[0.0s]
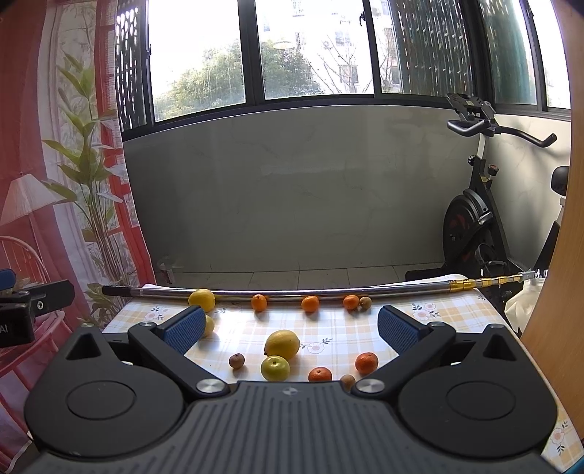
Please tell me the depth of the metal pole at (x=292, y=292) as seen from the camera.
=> 2.0 feet
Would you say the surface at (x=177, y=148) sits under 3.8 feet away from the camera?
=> Nope
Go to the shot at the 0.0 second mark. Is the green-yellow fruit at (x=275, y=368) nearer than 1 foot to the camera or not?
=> Nope
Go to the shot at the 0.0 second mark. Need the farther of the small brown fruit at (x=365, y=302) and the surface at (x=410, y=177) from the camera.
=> The surface at (x=410, y=177)
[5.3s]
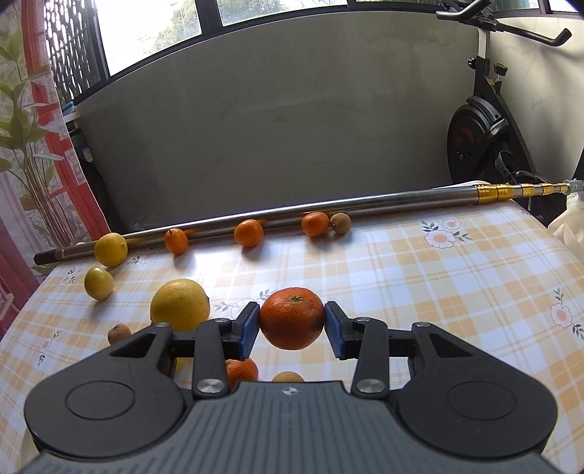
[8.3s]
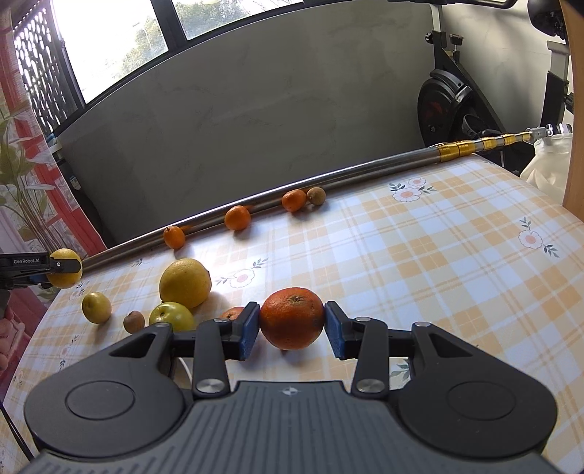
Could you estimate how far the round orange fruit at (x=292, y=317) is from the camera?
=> 0.4 feet
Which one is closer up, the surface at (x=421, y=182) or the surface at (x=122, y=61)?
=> The surface at (x=421, y=182)
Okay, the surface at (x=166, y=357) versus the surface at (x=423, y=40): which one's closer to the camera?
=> The surface at (x=166, y=357)
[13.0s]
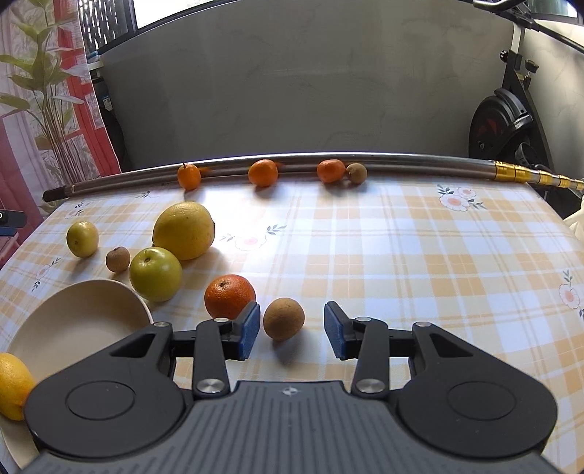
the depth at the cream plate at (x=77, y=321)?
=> 0.6 feet
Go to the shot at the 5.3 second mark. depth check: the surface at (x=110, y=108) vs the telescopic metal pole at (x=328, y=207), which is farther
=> The surface at (x=110, y=108)
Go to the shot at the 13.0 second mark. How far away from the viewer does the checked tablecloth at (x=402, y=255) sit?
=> 0.7 feet
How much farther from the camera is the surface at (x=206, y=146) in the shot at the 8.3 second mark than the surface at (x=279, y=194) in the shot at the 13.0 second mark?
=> 3.1 feet
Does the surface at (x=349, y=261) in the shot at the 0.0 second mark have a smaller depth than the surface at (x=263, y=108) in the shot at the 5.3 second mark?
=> Nope
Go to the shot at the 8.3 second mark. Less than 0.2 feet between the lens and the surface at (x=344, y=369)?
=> Nope
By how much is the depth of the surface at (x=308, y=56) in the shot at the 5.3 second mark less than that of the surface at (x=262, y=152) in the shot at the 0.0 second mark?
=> 1.4 feet
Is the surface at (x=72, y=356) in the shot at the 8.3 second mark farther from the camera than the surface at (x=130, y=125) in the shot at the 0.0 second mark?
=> Nope
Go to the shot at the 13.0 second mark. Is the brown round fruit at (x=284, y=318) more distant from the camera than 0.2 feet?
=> Yep
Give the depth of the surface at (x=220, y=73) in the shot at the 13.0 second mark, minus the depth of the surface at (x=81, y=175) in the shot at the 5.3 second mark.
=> 1.2 feet
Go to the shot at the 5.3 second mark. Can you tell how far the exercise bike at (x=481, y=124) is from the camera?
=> 2.5 feet
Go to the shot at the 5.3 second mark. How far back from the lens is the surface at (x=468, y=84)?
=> 3.2 feet
